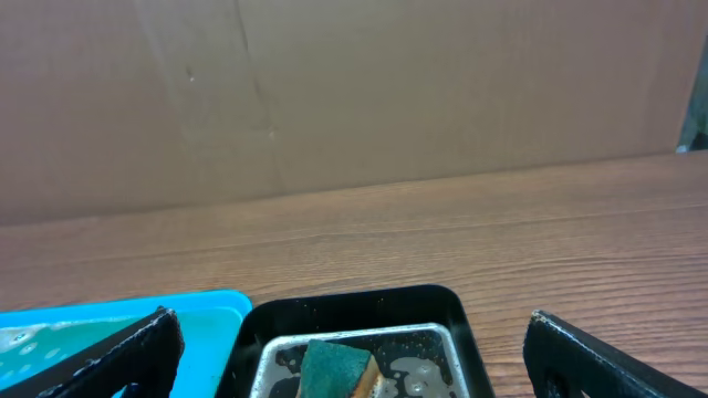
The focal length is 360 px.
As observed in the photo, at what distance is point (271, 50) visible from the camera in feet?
1.77

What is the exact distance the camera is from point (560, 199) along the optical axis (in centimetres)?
49.9

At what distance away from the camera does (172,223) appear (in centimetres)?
61.5

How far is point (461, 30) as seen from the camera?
1.699 ft

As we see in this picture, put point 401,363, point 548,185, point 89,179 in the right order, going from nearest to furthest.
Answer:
1. point 401,363
2. point 548,185
3. point 89,179

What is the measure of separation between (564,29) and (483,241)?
33.7cm

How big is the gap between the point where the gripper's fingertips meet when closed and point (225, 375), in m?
0.22

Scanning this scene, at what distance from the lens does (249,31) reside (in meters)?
0.53

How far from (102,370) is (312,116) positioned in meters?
0.55

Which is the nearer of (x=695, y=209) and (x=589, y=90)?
(x=695, y=209)

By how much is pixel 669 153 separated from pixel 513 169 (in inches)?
9.70

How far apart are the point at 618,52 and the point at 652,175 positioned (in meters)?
0.19

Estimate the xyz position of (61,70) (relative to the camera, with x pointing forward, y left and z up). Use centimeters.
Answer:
(56.9, 46.3, 20.4)

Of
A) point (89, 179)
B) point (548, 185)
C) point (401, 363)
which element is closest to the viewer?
point (401, 363)

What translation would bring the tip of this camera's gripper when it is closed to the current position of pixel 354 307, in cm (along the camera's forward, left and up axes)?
(22.8, -0.4, -6.5)

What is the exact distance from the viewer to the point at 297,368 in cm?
30.3

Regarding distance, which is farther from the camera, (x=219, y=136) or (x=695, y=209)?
(x=219, y=136)

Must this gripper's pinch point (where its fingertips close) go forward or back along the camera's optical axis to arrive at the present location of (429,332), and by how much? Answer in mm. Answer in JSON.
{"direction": "forward", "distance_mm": 222}

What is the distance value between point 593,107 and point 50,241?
0.93 m

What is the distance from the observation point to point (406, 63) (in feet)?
1.78

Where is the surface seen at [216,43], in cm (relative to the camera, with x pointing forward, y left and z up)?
(54.0, 20.4, 23.3)

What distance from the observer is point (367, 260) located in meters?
0.44

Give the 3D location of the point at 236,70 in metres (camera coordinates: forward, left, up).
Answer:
(0.557, 0.178, 0.198)

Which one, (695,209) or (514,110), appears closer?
(695,209)

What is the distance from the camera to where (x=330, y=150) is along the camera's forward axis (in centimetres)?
61.0

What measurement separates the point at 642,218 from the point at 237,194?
0.60 meters

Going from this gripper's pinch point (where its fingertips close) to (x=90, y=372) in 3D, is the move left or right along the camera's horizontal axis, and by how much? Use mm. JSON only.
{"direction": "left", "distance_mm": 46}
